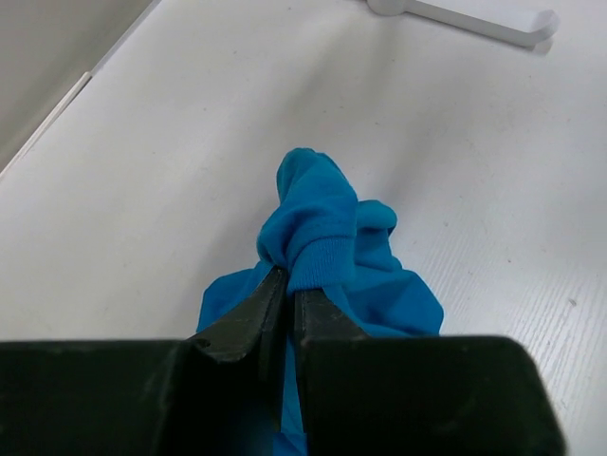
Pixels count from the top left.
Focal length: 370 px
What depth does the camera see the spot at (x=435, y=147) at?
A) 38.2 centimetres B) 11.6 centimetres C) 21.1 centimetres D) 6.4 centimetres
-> A
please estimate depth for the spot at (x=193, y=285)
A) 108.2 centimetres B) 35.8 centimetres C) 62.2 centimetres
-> B
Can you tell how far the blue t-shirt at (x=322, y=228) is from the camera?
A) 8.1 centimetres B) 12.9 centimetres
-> B
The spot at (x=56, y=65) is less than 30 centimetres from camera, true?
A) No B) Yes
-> A
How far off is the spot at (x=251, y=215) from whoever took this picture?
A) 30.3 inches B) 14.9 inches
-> B
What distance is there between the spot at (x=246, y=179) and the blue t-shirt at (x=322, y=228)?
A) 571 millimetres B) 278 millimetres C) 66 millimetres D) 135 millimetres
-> B
